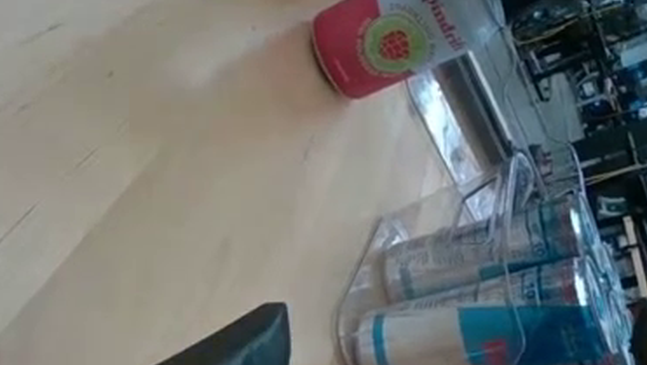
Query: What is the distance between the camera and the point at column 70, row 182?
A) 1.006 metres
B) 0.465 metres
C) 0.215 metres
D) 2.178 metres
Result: C) 0.215 metres
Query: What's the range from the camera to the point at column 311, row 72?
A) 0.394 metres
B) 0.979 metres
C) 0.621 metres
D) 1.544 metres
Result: A) 0.394 metres
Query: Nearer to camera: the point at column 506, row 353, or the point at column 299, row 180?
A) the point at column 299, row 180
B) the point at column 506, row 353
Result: B) the point at column 506, row 353
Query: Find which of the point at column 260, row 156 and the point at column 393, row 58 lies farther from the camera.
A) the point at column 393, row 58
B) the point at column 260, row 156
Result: A) the point at column 393, row 58
